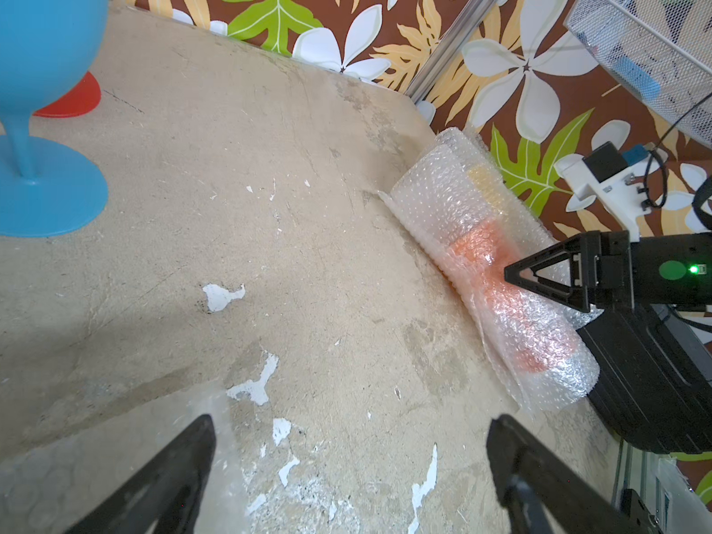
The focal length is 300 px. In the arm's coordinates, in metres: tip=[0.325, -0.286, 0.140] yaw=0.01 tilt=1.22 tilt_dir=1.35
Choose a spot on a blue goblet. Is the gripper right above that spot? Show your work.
Blue goblet: pixel (11, 50)
Where the gripper would land: (240, 476)
Error right in the picture ≈ -0.142 m
Error up in the picture ≈ 0.103 m
Picture right, in the arm's axes = (cos(yaw), sin(yaw)) = (cos(0.01), sin(0.01)) = (1.000, 0.010)
Picture up, in the arm's axes = (-sin(yaw), cos(yaw)) = (-0.010, 1.000)
Move = error right × picture right + error up × picture up = -0.142 × (1.000, 0.010) + 0.103 × (-0.010, 1.000) = (-0.143, 0.102) m
Target = tip + move = (0.325, -0.286) + (-0.143, 0.102) = (0.182, -0.184) m
Length of the move = √((-0.143)² + 0.102²) = 0.176 m
Lined up (within 0.02 m)? 0.176 ≥ 0.02, so no
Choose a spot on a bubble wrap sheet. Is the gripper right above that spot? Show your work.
Bubble wrap sheet: pixel (474, 227)
Where the gripper would land: (240, 476)
Error right in the picture ≈ 0.192 m
Error up in the picture ≈ 0.230 m
Picture right, in the arm's axes = (cos(yaw), sin(yaw)) = (cos(0.01), sin(0.01)) = (1.000, 0.010)
Picture up, in the arm's axes = (-sin(yaw), cos(yaw)) = (-0.010, 1.000)
Move = error right × picture right + error up × picture up = 0.192 × (1.000, 0.010) + 0.230 × (-0.010, 1.000) = (0.190, 0.232) m
Target = tip + move = (0.325, -0.286) + (0.190, 0.232) = (0.515, -0.054) m
Length of the move = √(0.190² + 0.232²) = 0.300 m
Lined up (within 0.02 m)? 0.300 ≥ 0.02, so no
